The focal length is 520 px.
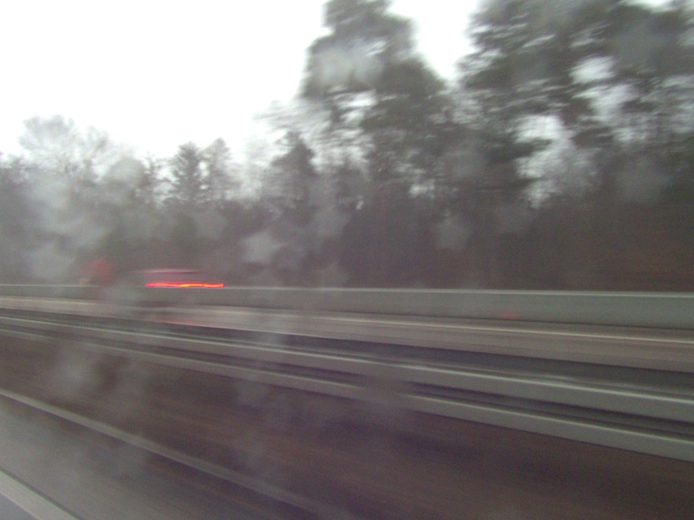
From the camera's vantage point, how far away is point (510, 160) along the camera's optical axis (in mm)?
47032

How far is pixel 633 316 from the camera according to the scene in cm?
308

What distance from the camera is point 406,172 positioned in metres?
33.0

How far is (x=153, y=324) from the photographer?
268 inches

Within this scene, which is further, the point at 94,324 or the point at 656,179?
the point at 656,179

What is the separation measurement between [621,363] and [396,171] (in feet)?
97.6

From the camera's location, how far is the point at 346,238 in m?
4.28

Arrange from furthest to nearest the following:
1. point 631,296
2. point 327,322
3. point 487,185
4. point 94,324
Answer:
point 487,185 → point 94,324 → point 327,322 → point 631,296

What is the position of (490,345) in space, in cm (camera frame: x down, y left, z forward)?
(58, -99, 373)

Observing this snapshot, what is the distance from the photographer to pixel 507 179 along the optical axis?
155 feet

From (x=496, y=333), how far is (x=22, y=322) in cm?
703

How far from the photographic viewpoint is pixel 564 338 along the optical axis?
319 centimetres

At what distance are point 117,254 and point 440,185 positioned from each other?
3102 cm

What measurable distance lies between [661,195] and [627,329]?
23.9 metres

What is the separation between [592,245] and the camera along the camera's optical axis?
27.2 meters

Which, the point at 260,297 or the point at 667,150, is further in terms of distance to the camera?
the point at 667,150

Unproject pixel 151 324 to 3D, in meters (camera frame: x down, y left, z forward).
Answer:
(0.85, 2.65, 6.81)

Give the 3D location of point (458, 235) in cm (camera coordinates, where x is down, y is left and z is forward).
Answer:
(-150, -680, 3312)

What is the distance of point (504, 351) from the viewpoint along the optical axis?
402cm

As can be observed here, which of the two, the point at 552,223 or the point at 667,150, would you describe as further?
the point at 552,223

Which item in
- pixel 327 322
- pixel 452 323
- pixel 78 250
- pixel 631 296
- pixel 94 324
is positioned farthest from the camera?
pixel 78 250

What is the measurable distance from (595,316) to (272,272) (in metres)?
2.64

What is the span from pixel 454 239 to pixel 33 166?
5727 cm
